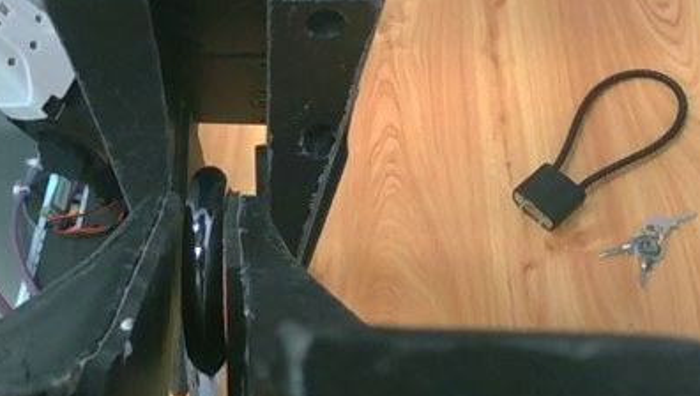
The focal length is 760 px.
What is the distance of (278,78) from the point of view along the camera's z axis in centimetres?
15.3

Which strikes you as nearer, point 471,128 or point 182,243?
point 182,243

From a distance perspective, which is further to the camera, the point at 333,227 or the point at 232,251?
the point at 333,227

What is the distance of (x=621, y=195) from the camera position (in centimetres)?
53.1

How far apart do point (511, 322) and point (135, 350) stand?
1.427ft

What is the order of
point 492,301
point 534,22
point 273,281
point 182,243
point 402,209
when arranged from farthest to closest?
point 534,22
point 402,209
point 492,301
point 182,243
point 273,281

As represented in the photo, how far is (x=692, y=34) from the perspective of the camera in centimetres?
57.5

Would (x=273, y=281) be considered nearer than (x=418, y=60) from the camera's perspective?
Yes

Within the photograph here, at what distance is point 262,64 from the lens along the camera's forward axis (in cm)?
17.8

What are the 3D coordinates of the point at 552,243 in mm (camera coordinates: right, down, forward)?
(128, 28, 526)

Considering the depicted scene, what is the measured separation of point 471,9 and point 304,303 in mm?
569

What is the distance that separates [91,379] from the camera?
0.232 feet

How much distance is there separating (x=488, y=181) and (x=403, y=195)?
59mm

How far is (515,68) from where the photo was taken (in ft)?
1.94

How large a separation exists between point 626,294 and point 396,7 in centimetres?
28.9

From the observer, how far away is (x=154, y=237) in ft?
0.38

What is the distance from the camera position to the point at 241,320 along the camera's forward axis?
8.7 centimetres

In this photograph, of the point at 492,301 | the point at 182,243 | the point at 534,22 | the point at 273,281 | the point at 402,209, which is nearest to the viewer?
the point at 273,281

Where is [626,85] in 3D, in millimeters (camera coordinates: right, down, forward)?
(192, -81, 566)

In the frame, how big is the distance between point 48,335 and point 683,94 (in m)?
0.55

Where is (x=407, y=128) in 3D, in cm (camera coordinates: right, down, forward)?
(4.1, -5.4, 58.8)

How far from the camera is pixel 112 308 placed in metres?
0.09
